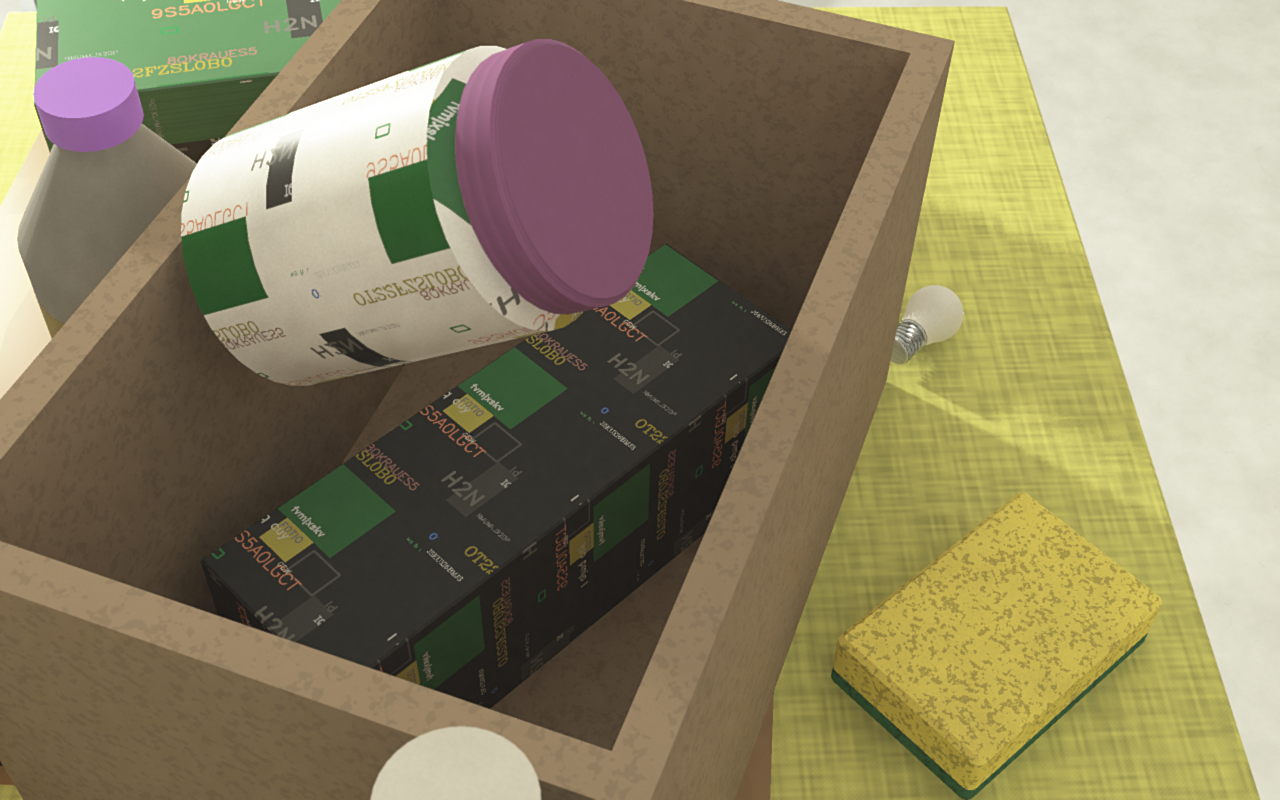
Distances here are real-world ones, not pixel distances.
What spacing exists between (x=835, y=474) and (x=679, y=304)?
8.4 centimetres

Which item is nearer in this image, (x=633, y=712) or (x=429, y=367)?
(x=633, y=712)

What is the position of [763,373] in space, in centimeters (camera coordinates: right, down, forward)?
(4.3, -0.9, 55.9)

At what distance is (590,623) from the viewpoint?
1.871 ft

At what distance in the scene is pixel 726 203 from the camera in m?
0.60

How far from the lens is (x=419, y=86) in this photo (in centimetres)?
41.4

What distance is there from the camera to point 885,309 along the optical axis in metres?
0.56

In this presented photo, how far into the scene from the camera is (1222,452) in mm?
1534

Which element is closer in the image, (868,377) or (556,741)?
(556,741)

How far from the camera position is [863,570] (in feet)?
1.95

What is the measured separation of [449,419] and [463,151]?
157 millimetres

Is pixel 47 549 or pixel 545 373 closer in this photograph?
pixel 47 549

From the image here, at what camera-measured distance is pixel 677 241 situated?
24.66 inches

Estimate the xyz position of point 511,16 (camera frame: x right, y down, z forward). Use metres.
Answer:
(-0.047, -0.139, 0.575)

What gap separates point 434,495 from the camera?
51.6 cm

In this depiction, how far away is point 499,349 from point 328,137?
0.797 ft

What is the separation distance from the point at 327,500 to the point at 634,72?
0.19 metres
